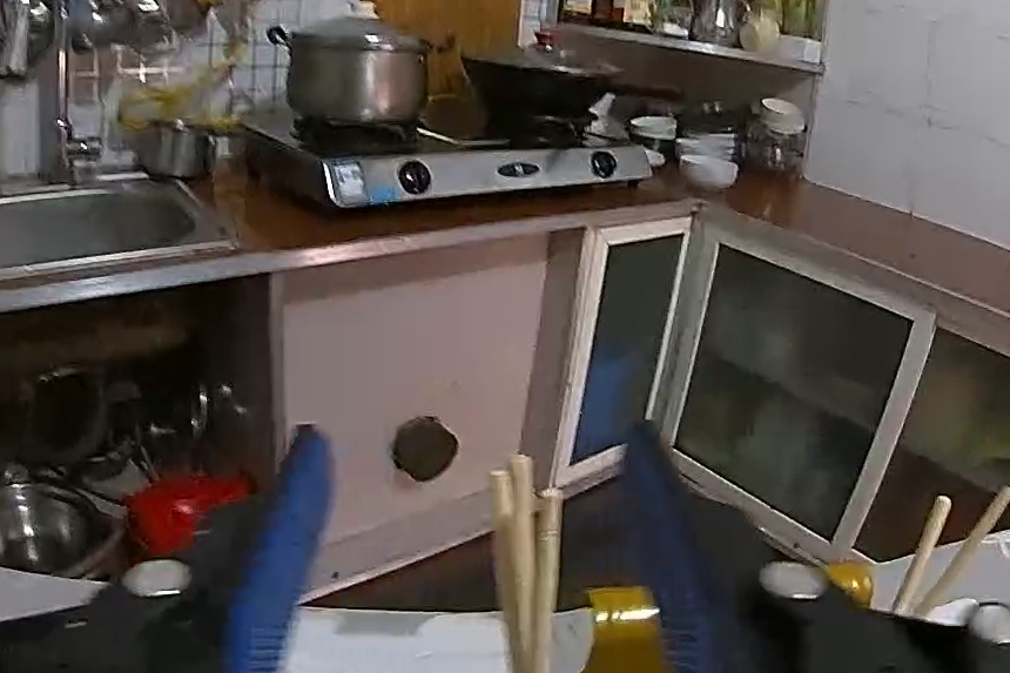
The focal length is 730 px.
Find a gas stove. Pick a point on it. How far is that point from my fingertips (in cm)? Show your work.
Where the fingertips would meet: at (471, 452), depth ≈ 13.1 cm
Gas stove: at (449, 153), depth ≈ 114.4 cm
Ahead = object depth - fingertip depth = 114.4 - 13.1 = 101.3 cm
Right of the fingertips ≈ -3.6 cm
Down from the fingertips ≈ -20.9 cm
Straight-line distance = √(ahead² + right² + down²) = √(101.3² + (-3.6)² + (-20.9)²) = 103.5 cm
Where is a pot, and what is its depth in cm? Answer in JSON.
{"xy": [357, 68], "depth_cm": 112.0}
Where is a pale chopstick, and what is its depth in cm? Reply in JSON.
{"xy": [938, 513], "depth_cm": 22.2}
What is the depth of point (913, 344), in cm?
110.7
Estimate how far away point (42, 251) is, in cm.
84.9
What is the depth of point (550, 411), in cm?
141.9
